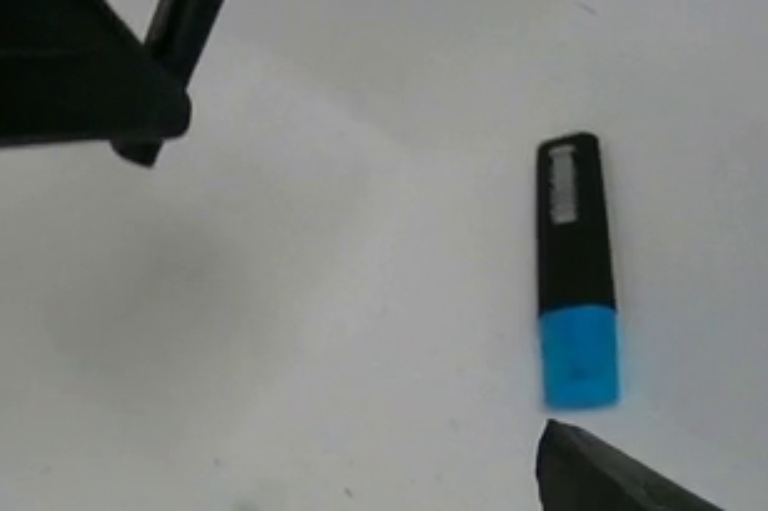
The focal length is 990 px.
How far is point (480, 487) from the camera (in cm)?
34.8
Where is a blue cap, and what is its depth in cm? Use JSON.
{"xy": [574, 332], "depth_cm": 33.3}
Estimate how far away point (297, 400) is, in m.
0.402
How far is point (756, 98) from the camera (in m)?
0.345
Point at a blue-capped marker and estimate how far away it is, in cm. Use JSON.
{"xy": [574, 225], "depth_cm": 34.9}
